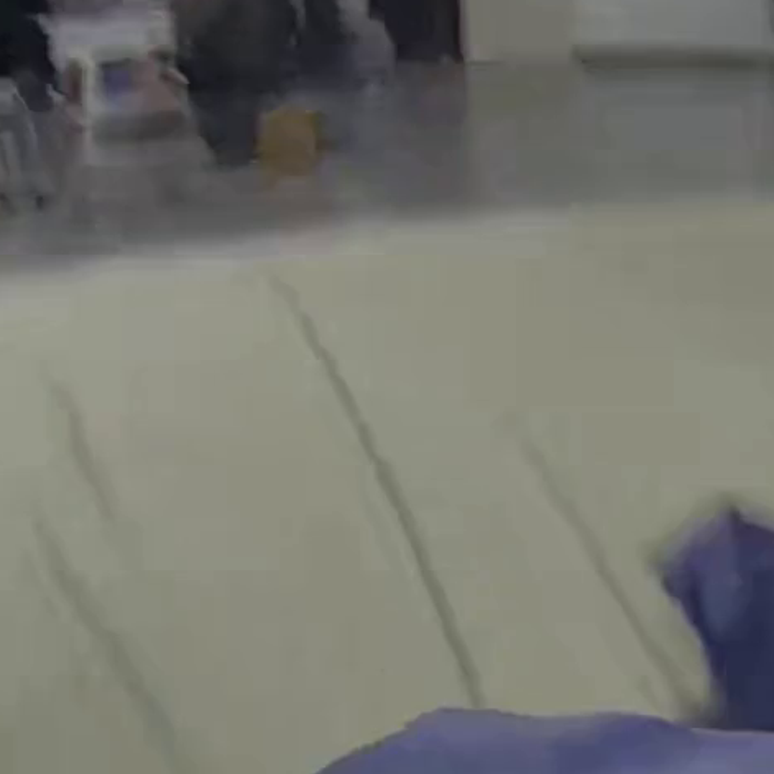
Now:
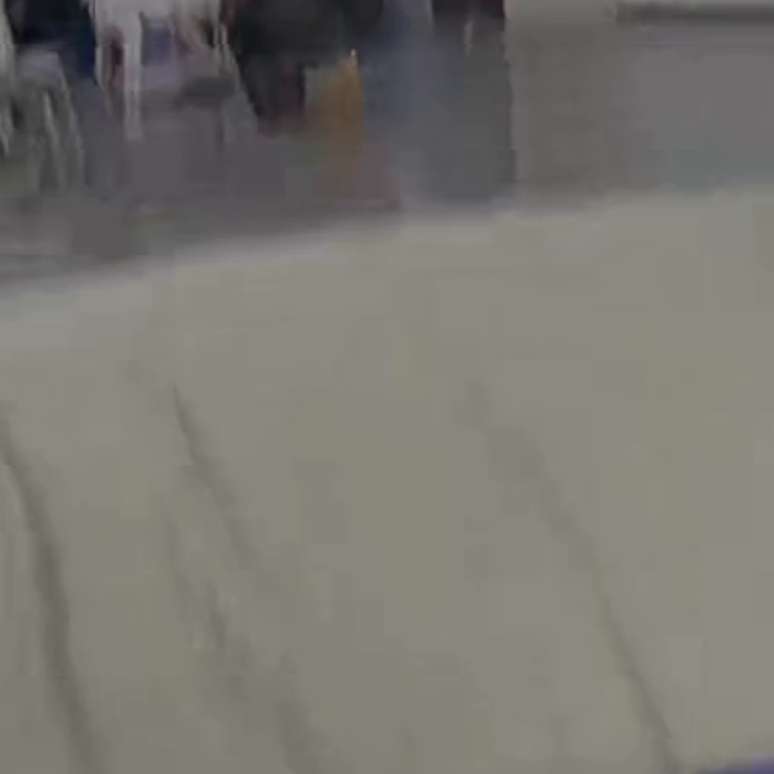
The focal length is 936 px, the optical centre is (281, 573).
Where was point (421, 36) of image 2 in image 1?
[380, 77]
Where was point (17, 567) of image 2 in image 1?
out of view
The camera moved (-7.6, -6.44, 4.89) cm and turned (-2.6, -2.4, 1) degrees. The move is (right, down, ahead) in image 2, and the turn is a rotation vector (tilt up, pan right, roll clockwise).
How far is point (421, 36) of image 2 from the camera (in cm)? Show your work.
Match in image 1: (380, 77)
Lens distortion: too large to triangulate
Depth by eye ~ 529.7 cm
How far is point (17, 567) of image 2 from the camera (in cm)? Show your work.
Match in image 1: out of view, so can't triangulate
Depth by eye ~ 64.5 cm
